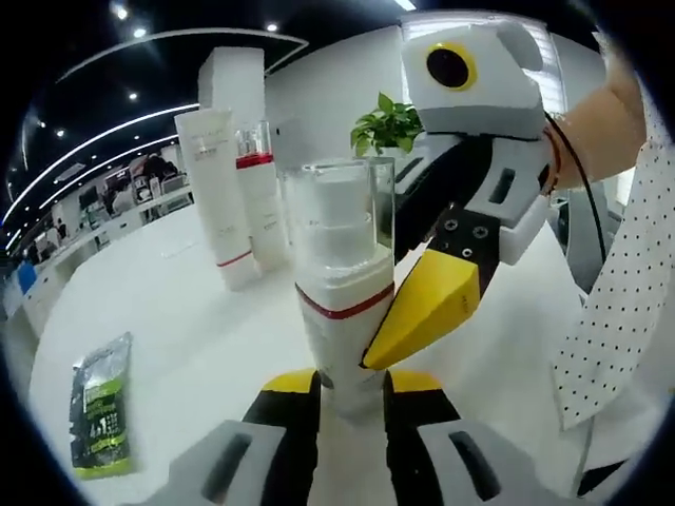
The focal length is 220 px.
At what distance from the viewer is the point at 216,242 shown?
0.190 meters

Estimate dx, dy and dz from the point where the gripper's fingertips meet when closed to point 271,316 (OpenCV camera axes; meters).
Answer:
(-0.063, -0.008, 0.056)

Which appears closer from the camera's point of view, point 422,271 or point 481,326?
point 422,271

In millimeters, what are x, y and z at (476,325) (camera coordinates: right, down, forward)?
(105, 47, 157)

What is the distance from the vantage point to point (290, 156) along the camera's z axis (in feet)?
9.684

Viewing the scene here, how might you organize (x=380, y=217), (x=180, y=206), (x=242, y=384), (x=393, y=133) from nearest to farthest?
1. (x=380, y=217)
2. (x=242, y=384)
3. (x=393, y=133)
4. (x=180, y=206)

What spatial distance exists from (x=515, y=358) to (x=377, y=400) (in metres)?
0.110

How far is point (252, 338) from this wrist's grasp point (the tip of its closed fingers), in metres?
0.080

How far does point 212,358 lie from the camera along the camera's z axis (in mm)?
138

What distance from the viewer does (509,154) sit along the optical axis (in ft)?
0.249

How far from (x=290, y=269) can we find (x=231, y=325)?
3.84 inches

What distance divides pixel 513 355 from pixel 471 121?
15.9 cm

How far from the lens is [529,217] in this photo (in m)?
0.062

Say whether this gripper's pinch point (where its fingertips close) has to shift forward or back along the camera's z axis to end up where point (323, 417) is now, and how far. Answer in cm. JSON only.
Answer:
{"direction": "back", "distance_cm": 2.0}

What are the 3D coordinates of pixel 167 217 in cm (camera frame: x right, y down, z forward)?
(-68.8, -19.0, 62.8)

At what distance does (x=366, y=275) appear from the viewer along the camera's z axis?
2.61 inches

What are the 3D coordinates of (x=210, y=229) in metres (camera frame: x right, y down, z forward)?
(-0.130, -0.036, 0.181)

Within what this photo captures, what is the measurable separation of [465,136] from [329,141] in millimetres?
2843

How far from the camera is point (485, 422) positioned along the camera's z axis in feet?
0.285

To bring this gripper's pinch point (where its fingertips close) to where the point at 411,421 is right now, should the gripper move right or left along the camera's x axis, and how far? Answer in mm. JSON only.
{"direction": "right", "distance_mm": 25}

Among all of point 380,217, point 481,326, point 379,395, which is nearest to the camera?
point 380,217

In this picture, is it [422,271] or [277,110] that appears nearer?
[422,271]

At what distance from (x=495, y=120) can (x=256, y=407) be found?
0.169 meters

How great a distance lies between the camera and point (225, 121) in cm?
15.2

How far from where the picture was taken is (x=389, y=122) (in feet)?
2.453

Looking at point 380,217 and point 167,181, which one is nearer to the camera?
point 380,217
